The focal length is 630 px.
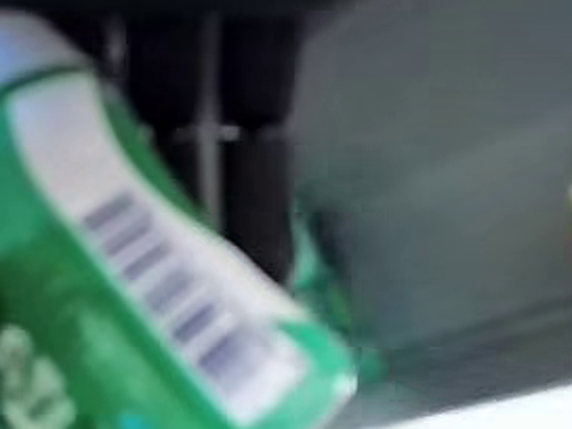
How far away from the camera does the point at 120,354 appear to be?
75 mm

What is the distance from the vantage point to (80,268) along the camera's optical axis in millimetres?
76

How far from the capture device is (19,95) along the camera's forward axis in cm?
8.1

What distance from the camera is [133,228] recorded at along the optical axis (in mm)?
80

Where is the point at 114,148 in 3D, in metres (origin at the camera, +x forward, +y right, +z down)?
(0.085, -0.024, -0.009)

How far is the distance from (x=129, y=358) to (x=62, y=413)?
11 mm

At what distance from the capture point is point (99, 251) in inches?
3.04

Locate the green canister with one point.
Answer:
(120,366)

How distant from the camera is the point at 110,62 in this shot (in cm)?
10.6

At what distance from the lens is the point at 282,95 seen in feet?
0.421

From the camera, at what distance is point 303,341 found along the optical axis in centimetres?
8.1

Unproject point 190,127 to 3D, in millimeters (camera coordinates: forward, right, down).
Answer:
(123, -19, -17)

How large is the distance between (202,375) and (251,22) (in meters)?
0.065

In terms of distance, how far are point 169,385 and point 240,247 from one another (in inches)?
2.33
